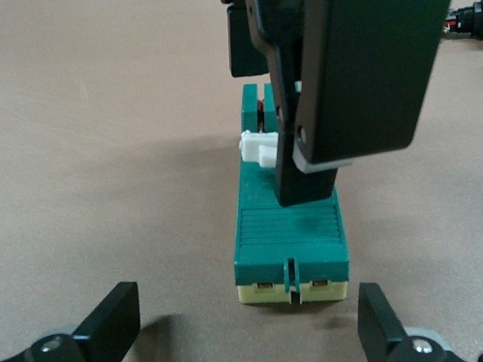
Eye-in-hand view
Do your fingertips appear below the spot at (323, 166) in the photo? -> Yes.
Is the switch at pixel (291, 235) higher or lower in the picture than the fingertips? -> In the picture, the switch at pixel (291, 235) appears higher than the fingertips.
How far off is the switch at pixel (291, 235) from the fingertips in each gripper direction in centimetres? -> 1.8 centimetres to the right, 3.6 centimetres up and 1.5 centimetres back in the gripper frame.
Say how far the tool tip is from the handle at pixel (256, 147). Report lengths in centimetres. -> Estimated at 6.9 centimetres.
